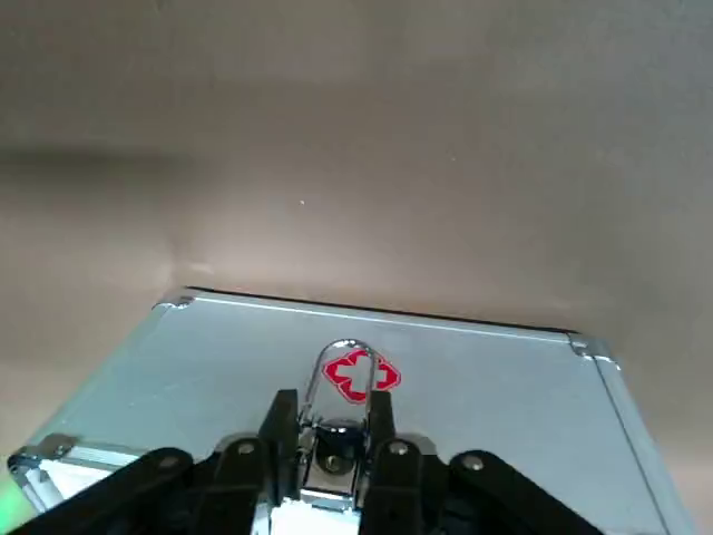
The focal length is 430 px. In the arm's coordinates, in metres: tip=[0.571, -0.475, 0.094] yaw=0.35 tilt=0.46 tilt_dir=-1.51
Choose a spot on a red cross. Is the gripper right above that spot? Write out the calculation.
Red cross: at (388, 376)
Where the gripper would land: (335, 413)
Gap right in the picture ≈ 0.015 m
Gap up in the picture ≈ -0.017 m (measured parallel to the ground, though from here the point appears above the landing spot)
Picture right, in the arm's axes = (cos(yaw), sin(yaw)) = (cos(0.35), sin(0.35)) = (0.939, 0.343)
Picture up, in the arm's axes = (-sin(yaw), cos(yaw)) = (-0.343, 0.939)
Move = gap right * picture right + gap up * picture up = 0.015 * (0.939, 0.343) + (-0.017) * (-0.343, 0.939) = (0.020, -0.011) m
New position = tip + move = (0.571, -0.475) + (0.020, -0.011) = (0.591, -0.486) m
Length of the move = sqrt(0.020^2 + (-0.011)^2) = 0.023 m
Lined up (within 0.02 m)? 0.023 >= 0.02, so no
